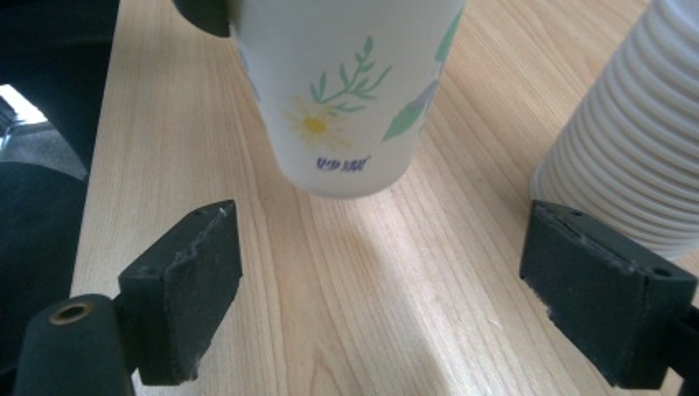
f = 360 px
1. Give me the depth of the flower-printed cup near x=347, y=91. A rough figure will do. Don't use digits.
Eighty-eight millimetres
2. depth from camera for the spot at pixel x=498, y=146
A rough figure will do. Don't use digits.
Two hundred eight millimetres
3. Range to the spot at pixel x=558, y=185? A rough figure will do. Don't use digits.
One hundred sixty-three millimetres
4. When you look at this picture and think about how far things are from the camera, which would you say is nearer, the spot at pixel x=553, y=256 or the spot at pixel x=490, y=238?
The spot at pixel x=553, y=256
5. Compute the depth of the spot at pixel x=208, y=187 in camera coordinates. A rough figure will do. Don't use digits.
One hundred ninety-two millimetres
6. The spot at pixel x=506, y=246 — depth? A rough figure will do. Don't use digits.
One hundred seventy millimetres
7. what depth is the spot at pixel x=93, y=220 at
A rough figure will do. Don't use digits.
One hundred eighty millimetres
